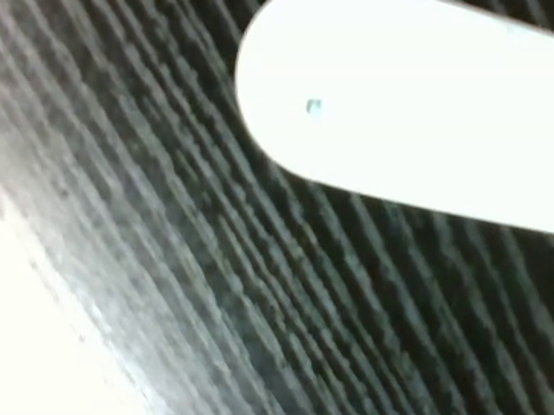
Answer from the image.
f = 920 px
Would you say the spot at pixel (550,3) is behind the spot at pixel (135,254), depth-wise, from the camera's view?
No.
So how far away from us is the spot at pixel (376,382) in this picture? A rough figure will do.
Roughly 170 millimeters.
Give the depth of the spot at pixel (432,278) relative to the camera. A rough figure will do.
Roughly 162 millimeters.
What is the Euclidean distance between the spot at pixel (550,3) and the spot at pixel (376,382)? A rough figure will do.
Roughly 73 millimeters.
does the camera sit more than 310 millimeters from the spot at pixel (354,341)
No.
